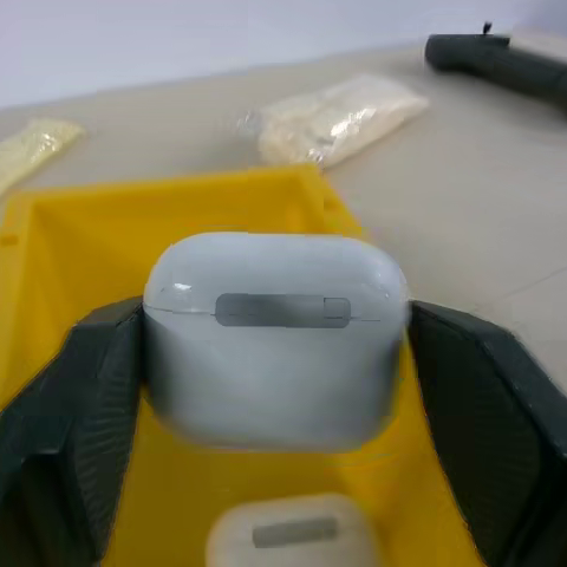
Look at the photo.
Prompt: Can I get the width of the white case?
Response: 0.048 meters

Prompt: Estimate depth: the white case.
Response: 0.085 meters

